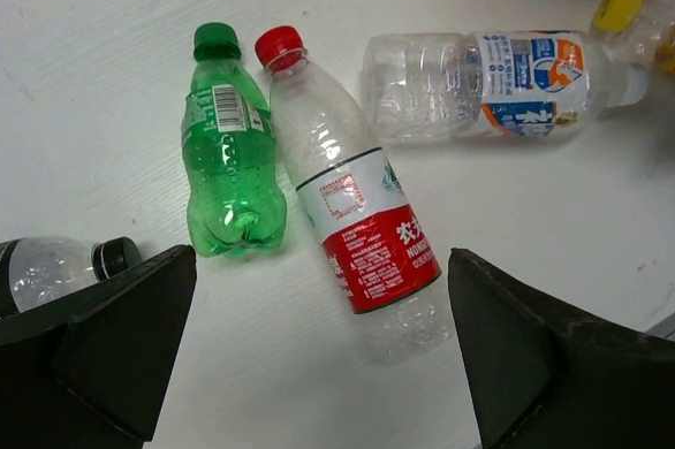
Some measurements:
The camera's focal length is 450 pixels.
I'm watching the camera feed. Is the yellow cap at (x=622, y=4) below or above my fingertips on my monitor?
above
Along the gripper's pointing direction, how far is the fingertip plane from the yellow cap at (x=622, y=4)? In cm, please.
around 23.6 cm
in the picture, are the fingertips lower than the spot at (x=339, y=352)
no
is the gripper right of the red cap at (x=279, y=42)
yes
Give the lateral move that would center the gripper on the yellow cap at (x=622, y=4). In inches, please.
right: 8.3 in
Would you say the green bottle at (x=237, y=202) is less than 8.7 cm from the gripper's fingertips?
no
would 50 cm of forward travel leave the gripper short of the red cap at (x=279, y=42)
no
